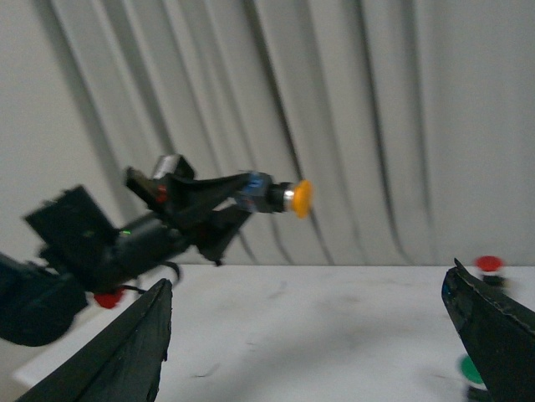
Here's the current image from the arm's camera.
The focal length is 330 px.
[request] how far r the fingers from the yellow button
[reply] approx. 231 mm
